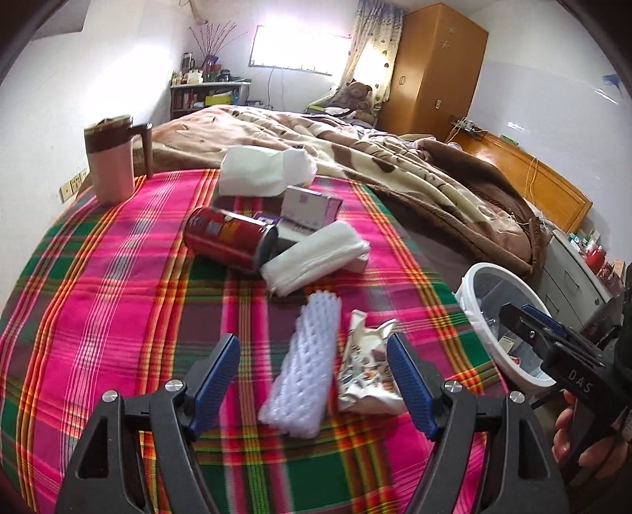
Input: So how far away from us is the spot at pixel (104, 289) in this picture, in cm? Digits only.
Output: 17.5
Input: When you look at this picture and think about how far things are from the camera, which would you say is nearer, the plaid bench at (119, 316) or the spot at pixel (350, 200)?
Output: plaid bench at (119, 316)
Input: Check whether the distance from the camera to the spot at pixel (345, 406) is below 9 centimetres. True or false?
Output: false
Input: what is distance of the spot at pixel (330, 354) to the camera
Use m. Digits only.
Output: 0.159
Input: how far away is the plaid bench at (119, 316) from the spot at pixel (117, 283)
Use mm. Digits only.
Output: 44
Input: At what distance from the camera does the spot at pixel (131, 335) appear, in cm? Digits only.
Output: 15.5
